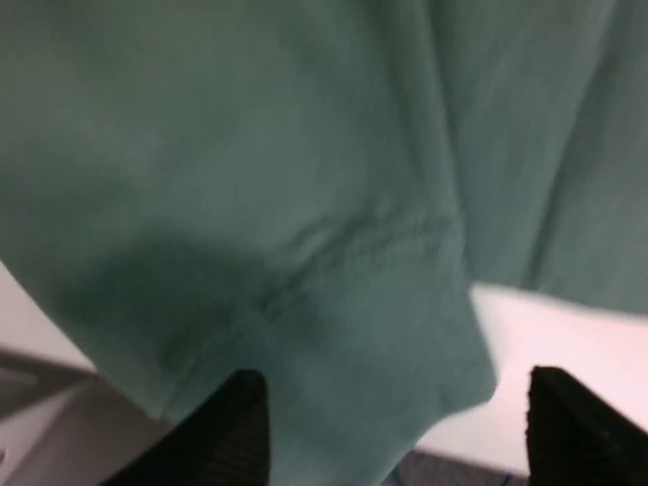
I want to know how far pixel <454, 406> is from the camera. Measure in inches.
Maybe 7.9 inches.
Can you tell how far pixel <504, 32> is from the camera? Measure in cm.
It's about 15.7 centimeters away.
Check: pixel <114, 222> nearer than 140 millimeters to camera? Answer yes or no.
no
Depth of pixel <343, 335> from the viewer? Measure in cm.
19.5 centimeters, roughly.
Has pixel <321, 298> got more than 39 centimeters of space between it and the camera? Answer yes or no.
no
